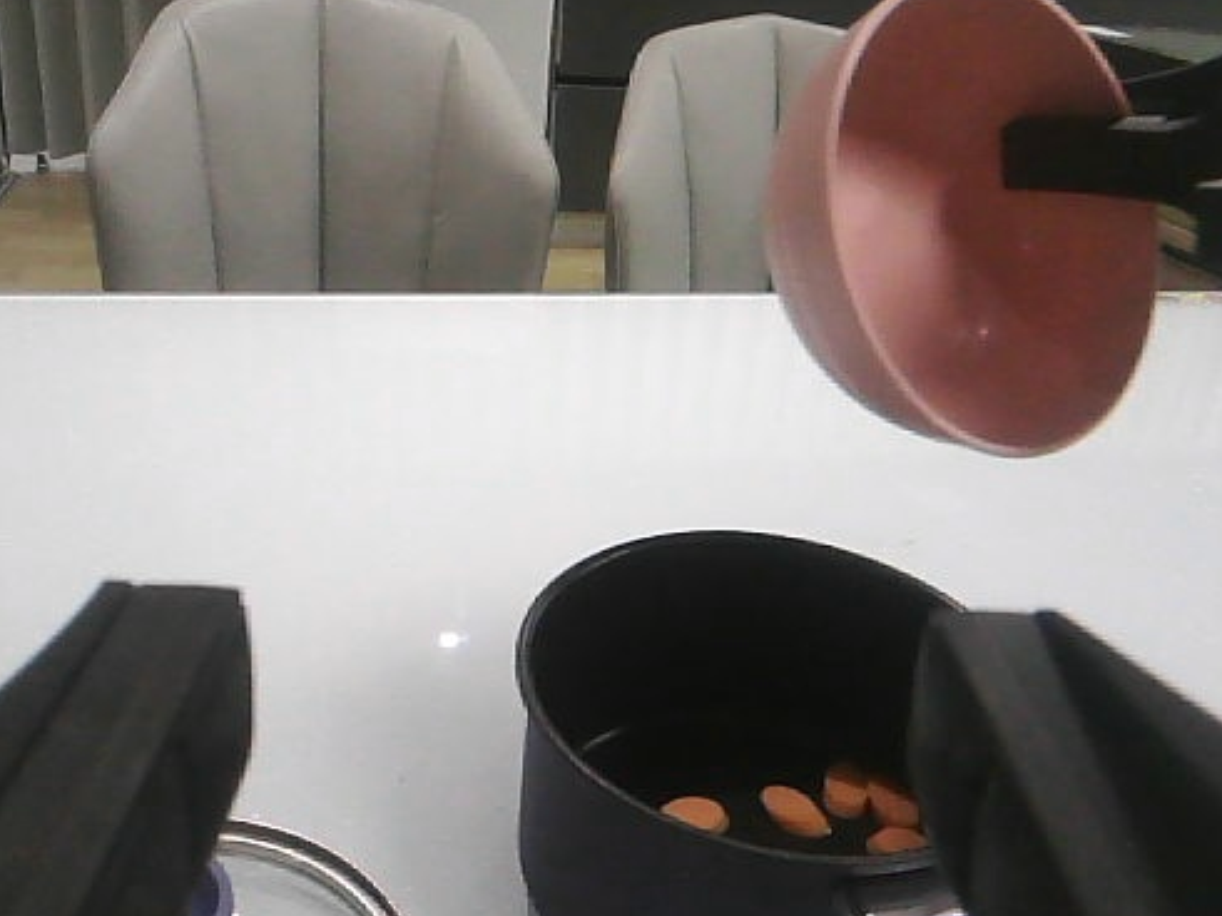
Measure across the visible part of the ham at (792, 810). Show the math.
Real span: about 2.7 cm
Edge pixels: (760, 794), (829, 829)
Apparent span = sqrt((829 - 760)^2 + (829 - 794)^2) = 77 px
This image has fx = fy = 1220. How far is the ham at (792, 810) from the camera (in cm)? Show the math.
Depth = focal length * real span / apparent span = 1220 * 2.7 / 77 = 42.8 cm
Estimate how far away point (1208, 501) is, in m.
0.728
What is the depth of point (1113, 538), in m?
0.677
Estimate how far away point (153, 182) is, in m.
1.220
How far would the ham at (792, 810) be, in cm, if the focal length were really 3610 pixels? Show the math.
Depth = focal length * real span / apparent span = 3610 * 2.7 / 77 = 126.6 cm
